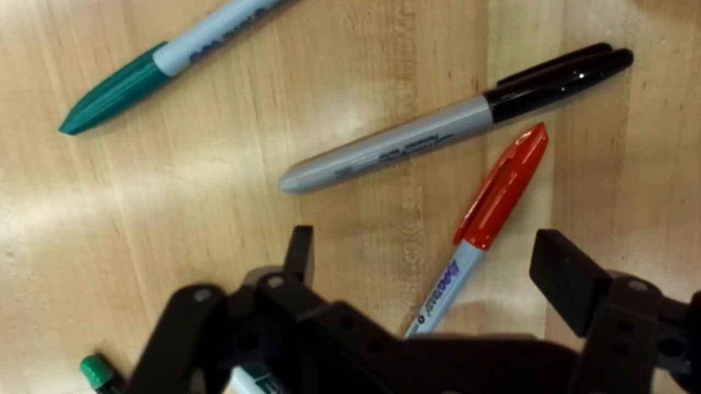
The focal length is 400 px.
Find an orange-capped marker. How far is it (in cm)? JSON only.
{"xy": [515, 168], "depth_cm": 15.5}
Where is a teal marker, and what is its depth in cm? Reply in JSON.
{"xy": [168, 58], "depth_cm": 15.0}
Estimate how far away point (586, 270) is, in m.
0.125
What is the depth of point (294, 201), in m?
0.173
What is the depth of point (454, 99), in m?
0.155
